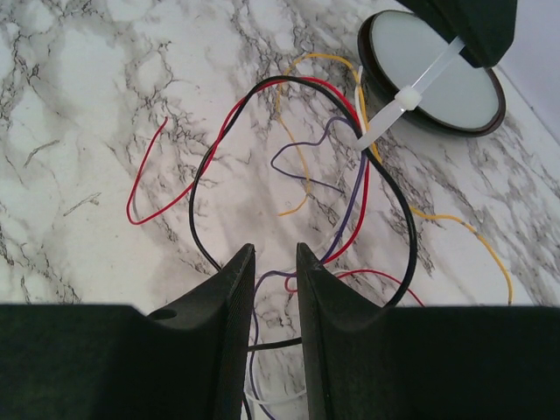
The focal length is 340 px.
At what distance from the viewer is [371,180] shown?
13.32 inches

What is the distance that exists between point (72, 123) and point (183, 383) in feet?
0.93

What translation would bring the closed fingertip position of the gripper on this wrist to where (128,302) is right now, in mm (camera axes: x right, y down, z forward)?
(-96, 42, 78)

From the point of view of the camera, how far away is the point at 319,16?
17.29 inches

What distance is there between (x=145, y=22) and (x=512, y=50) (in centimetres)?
53.8

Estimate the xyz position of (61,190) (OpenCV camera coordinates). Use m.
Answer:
(-0.160, -0.016, 0.247)

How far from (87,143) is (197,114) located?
0.09m

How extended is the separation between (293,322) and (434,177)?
226 mm

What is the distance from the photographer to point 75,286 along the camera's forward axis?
0.22 metres

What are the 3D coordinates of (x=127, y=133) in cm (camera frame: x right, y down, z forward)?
(-12.8, -6.5, 28.3)

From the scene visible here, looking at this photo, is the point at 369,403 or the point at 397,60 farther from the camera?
the point at 397,60

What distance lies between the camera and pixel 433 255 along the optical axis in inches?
12.59

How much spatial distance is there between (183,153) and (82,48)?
0.14 metres

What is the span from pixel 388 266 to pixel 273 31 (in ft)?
0.97

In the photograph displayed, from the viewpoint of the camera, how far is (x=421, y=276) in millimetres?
305

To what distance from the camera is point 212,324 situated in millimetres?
66

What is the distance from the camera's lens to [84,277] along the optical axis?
226 millimetres

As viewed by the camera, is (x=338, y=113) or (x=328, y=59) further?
(x=328, y=59)

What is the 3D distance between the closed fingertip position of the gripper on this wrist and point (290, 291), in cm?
12.3

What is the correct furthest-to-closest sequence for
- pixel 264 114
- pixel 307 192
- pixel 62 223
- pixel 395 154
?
pixel 395 154
pixel 264 114
pixel 307 192
pixel 62 223

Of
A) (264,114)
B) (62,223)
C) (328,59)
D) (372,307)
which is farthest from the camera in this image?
(328,59)

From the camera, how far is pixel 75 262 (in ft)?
0.75

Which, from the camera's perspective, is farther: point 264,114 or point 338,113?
point 338,113

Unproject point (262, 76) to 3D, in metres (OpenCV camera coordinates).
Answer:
(-0.021, -0.142, 0.359)

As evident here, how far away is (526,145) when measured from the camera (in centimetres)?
44.5

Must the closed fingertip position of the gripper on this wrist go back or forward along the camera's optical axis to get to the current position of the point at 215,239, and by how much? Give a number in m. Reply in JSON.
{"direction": "forward", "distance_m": 0.116}

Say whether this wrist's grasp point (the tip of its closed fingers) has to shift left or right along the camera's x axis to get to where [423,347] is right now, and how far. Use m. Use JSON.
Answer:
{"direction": "right", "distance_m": 0.019}
